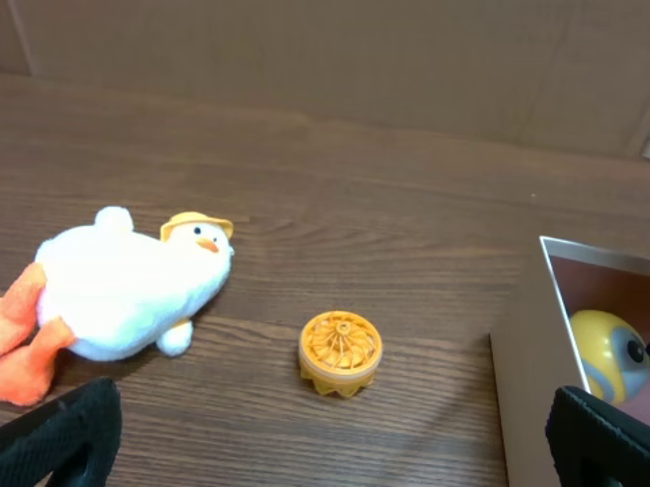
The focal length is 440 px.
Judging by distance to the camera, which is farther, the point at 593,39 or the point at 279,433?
the point at 593,39

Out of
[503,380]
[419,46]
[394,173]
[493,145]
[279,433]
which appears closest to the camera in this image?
[279,433]

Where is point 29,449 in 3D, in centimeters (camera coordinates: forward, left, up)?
(7.0, 4.7, -3.3)

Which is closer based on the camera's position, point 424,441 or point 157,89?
point 424,441

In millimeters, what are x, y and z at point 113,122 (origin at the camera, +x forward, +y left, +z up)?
(521, 248, 142)

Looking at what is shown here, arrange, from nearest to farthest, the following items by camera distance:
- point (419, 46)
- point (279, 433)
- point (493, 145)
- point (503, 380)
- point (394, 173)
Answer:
point (279, 433)
point (503, 380)
point (394, 173)
point (419, 46)
point (493, 145)

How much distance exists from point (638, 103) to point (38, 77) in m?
0.787

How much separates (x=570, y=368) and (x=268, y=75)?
1.628 feet

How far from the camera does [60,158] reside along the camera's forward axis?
0.448 m

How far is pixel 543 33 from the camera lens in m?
0.507

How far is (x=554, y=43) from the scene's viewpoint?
514mm

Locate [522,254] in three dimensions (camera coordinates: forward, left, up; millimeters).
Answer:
(401, -183, -11)

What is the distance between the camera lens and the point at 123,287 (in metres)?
0.242

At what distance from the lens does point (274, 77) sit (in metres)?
0.567

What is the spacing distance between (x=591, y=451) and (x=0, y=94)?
2.255 ft

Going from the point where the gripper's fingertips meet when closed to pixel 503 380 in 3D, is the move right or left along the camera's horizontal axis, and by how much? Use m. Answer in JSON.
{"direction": "right", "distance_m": 0.111}

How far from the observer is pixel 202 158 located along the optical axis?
47.8cm

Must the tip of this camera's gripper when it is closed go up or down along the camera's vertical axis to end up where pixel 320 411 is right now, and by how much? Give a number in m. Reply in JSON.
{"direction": "down", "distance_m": 0.066}

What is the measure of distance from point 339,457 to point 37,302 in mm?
182

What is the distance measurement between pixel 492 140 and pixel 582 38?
154mm

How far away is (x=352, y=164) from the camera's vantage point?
1.650 feet

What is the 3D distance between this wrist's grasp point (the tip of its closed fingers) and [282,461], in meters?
0.165

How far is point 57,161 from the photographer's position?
1.456 ft

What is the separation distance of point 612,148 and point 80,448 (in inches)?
27.20

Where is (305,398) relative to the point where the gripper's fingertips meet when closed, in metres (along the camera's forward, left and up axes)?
(0.171, 0.014, -0.060)

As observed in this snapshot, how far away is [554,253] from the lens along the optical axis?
26.6 cm
